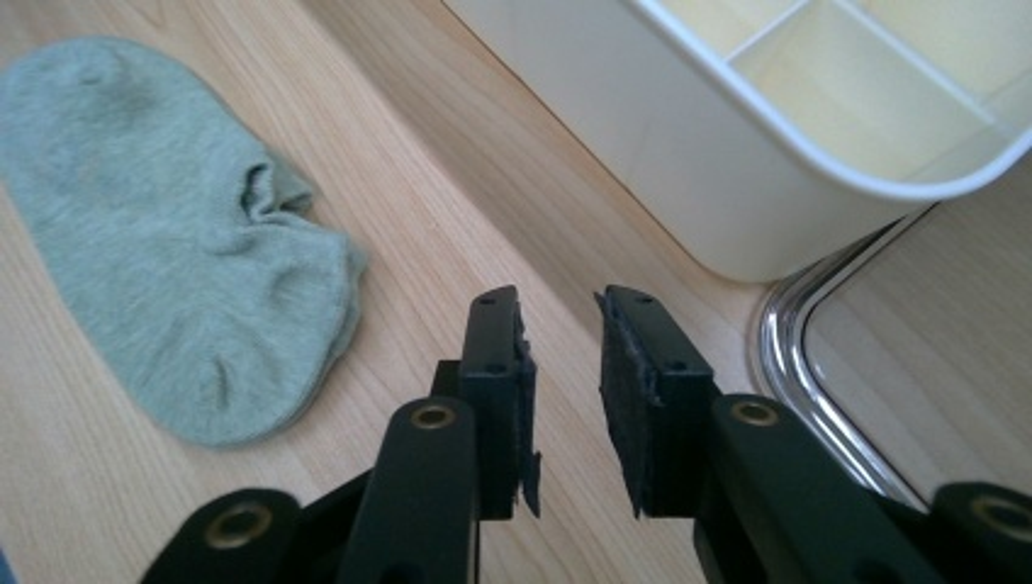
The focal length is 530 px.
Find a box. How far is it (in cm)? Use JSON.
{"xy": [682, 135], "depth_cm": 13.0}
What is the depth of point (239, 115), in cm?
19.4
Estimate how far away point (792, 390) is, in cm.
16.3
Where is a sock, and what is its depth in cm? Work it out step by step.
Pixel: (171, 232)
Opposite edges: (68, 307), (271, 151)
Size in pixels = √((271 − 68)² + (307 − 151)²) = 256 px
Real size ≈ 8.2 cm
Depth = focal length × real size / size in pixels = 530 × 8.2 / 256 = 17.0 cm
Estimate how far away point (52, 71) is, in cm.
17.6
